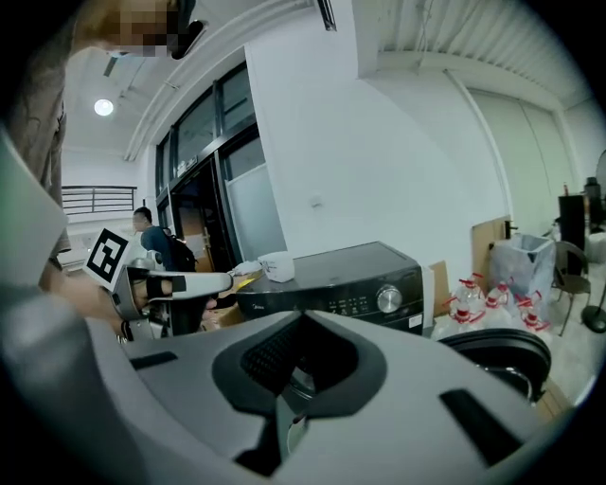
### Say the depth of the spot at (330, 144). Use m. Leave out the unit.
1.080

### How far back from the lens is the spot at (204, 291), in m? Leave out the unit.
0.136

### Depth estimate for the spot at (179, 220), please. Use m. Leave out the unit.
2.470

